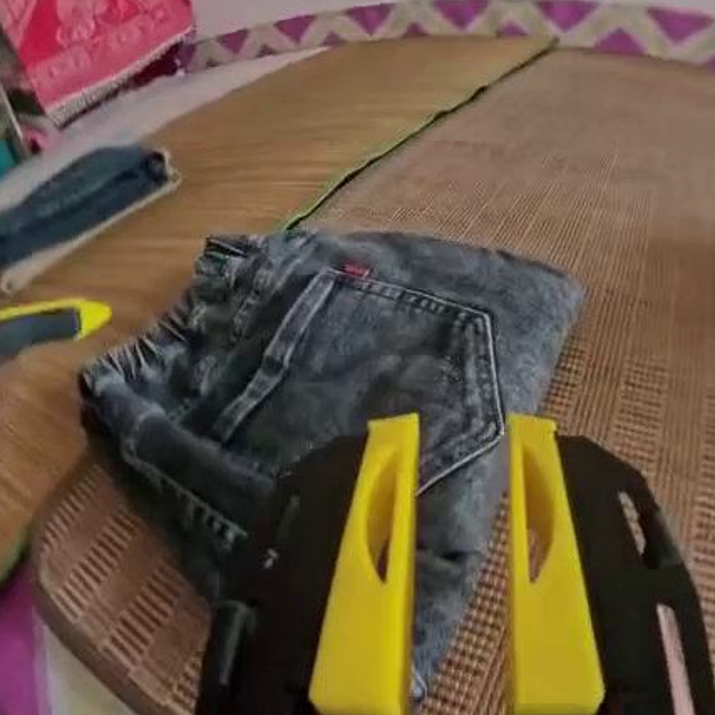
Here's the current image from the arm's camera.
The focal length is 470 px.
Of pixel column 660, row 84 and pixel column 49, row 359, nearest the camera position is pixel column 49, row 359.
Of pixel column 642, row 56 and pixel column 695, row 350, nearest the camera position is pixel column 695, row 350.
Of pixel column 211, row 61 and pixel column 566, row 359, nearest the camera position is pixel column 566, row 359.
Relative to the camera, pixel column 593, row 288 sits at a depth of 41.9 cm.
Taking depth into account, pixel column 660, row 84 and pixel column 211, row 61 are 221.1 cm apart.
